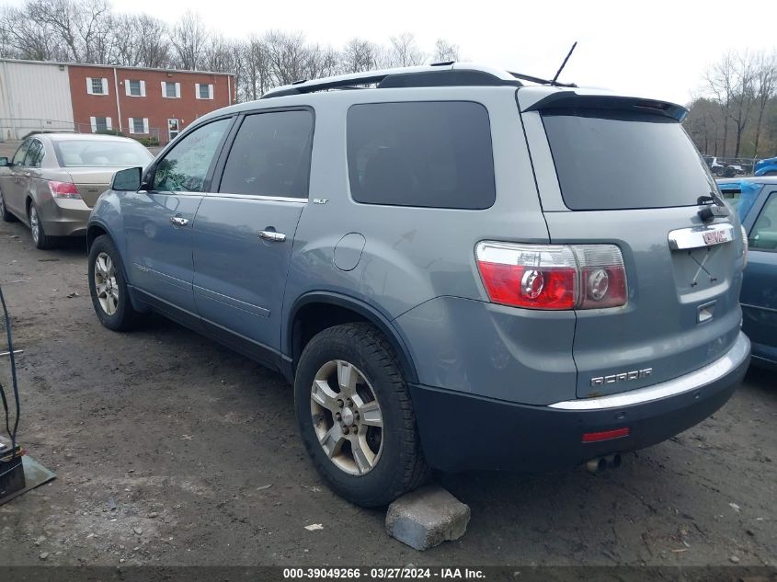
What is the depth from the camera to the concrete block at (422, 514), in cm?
271.5
